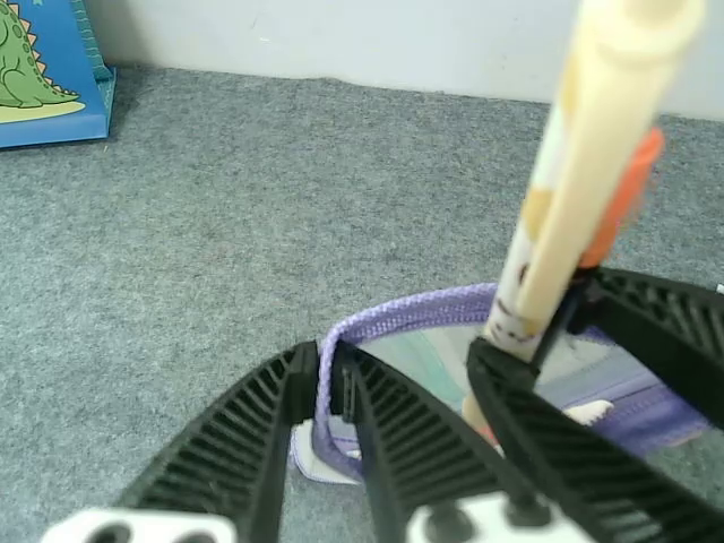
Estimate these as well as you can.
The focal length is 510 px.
Which is more close to camera, the spot at (x=488, y=467) or the blue dinosaur card @ (x=45, y=68)? Answer: the spot at (x=488, y=467)
Give me the range from the camera to the spot at (x=508, y=430). Answer: 11.3 centimeters
Estimate how far from the lens the spot at (x=336, y=140) is. Answer: 44.3 centimeters
From the camera's point of view, which is nearer: the spot at (x=552, y=322) or the spot at (x=421, y=188)? Answer: the spot at (x=552, y=322)
